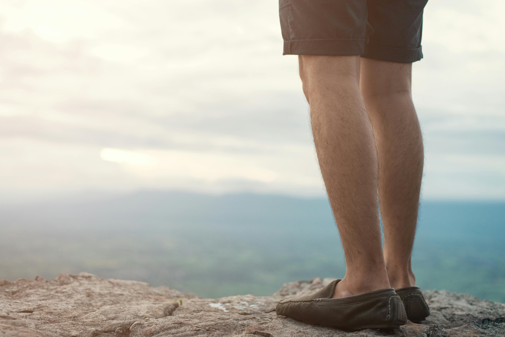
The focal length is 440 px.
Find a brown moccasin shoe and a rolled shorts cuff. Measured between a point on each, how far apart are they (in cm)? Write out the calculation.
Brown moccasin shoe: at (347, 309), depth: about 85.0 cm
Rolled shorts cuff: at (324, 47), depth: about 88.2 cm
Offset across the image: about 51.5 cm
Depth offset = 88.2 - 85.0 = 3.2 cm
Distance = sqrt(offset across the image^2 + depth offset^2) = sqrt(51.5^2 + 3.2^2) = 51.6 cm
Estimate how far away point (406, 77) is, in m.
1.067
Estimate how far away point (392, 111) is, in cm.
105.0
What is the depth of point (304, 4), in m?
0.890
